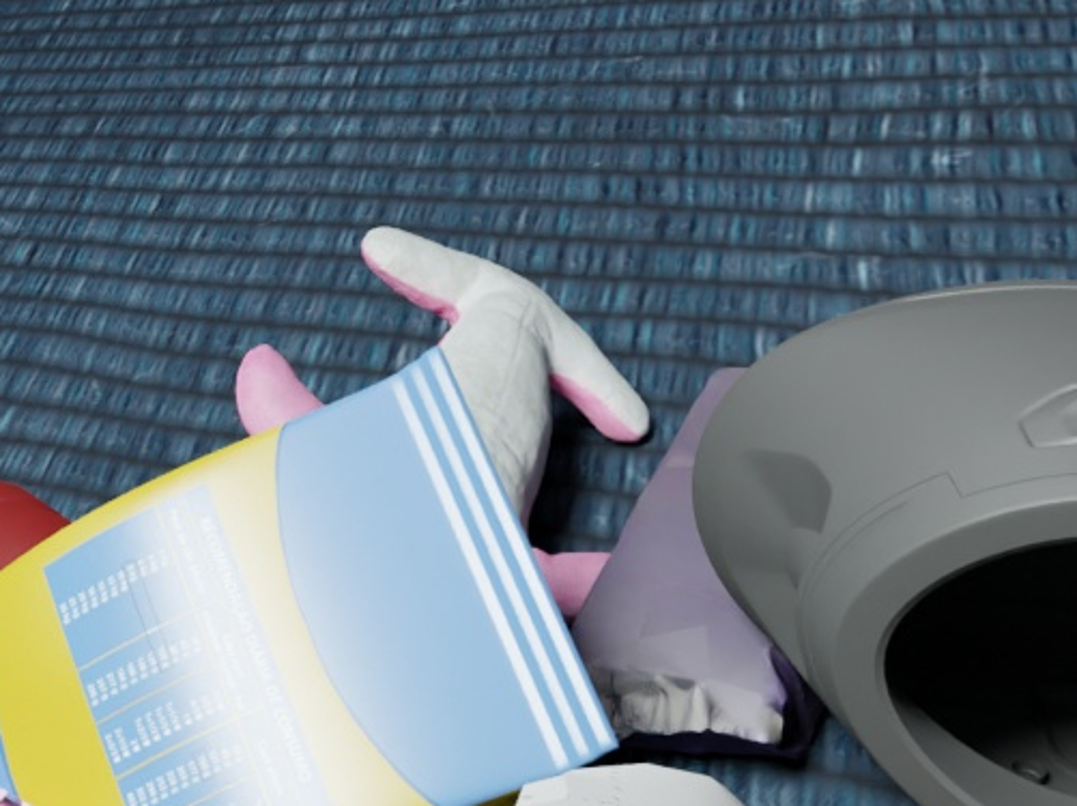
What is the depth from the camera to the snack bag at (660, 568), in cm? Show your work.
Edges: (709, 376), (802, 763)
Physical size parallel to the image plane ≈ 15.3 cm
Size in pixels = √((802 − 709)² + (763 − 376)²) = 398 px
Focal length ≈ 1970 px
Distance = focal length × physical size / size in pixels = 1970 × 15.3 / 398 = 75.7 cm
